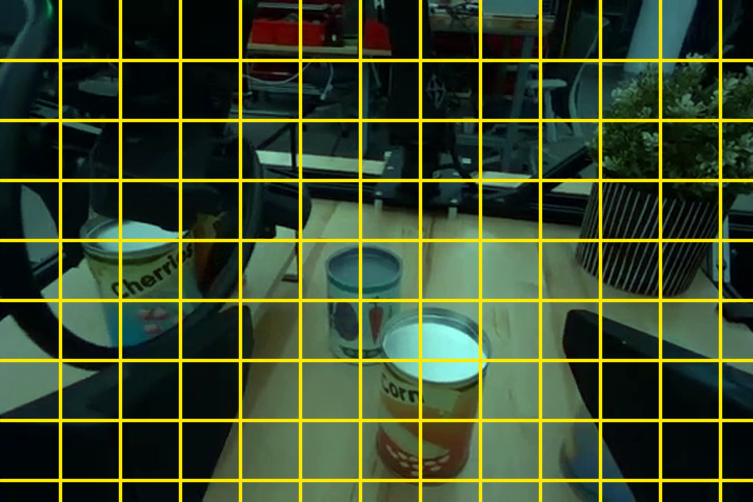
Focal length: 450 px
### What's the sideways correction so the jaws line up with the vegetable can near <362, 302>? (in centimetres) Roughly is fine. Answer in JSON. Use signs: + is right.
{"right_cm": -2}

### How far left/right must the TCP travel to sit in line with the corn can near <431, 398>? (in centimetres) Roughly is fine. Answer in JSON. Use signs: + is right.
{"right_cm": 2}

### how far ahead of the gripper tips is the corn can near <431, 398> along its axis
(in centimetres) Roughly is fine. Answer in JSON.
{"result_cm": 12}

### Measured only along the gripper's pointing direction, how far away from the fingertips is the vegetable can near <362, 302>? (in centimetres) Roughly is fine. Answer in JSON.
{"result_cm": 23}

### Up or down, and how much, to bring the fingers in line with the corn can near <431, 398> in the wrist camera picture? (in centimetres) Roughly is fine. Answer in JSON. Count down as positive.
{"down_cm": 11}

